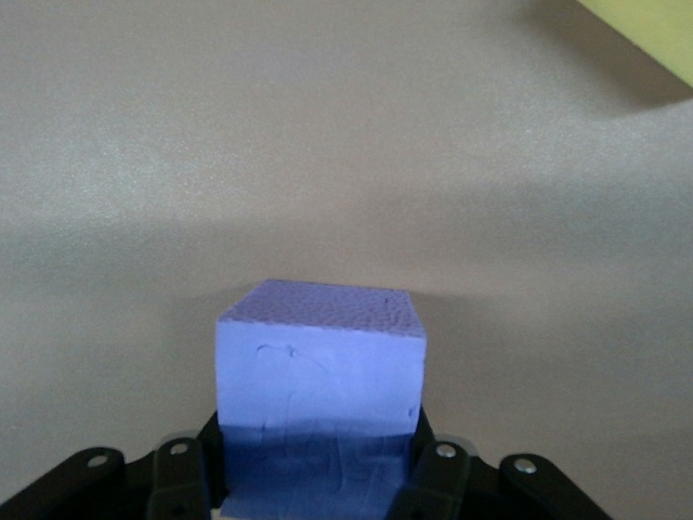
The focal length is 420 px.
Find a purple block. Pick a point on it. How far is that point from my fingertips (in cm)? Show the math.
Where the fingertips would meet: pixel (323, 423), depth ≈ 16.4 cm
Purple block: pixel (321, 362), depth ≈ 11.1 cm
Forward = object depth − fingertip depth = 11.1 − 16.4 = -5.3 cm
Right of the fingertips ≈ 0.3 cm
Down from the fingertips ≈ -3.6 cm
Distance = √(forward² + right² + down²) = √((-5.3)² + 0.3² + (-3.6)²) = 6.4 cm
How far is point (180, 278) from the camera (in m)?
0.173
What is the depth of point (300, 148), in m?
0.163
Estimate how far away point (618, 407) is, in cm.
17.7
